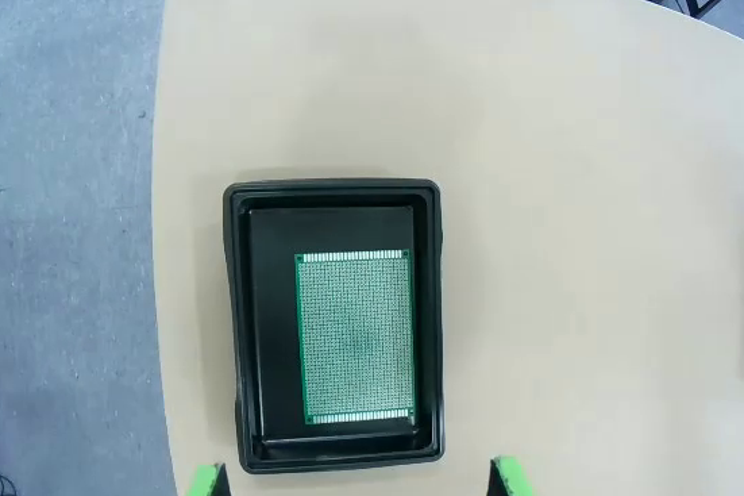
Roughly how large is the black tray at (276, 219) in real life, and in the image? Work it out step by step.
Actual span ≈ 19.0 cm
Edges: (330, 180), (342, 467)
Span in pixels = √((342 − 330)² + (467 − 180)²) = 287 px
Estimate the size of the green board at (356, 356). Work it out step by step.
Actual span ≈ 11.9 cm
Edges: (353, 251), (359, 420)
Span in pixels = √((359 − 353)² + (420 − 251)²) = 169 px
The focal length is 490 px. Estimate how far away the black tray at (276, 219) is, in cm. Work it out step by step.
Distance = focal length × actual span ÷ span in pixels = 490 × 19.0 ÷ 287 = 32.4 cm
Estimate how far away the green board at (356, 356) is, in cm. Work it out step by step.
Distance = focal length × actual span ÷ span in pixels = 490 × 11.9 ÷ 169 = 34.5 cm
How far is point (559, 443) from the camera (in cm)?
37.1
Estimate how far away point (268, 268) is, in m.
0.326
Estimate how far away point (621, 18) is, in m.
0.348
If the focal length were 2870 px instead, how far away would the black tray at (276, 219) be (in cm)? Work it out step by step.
Distance = focal length × actual span ÷ span in pixels = 2870 × 19.0 ÷ 287 = 190.0 cm
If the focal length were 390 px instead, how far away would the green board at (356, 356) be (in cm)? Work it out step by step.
Distance = focal length × actual span ÷ span in pixels = 390 × 11.9 ÷ 169 = 27.5 cm
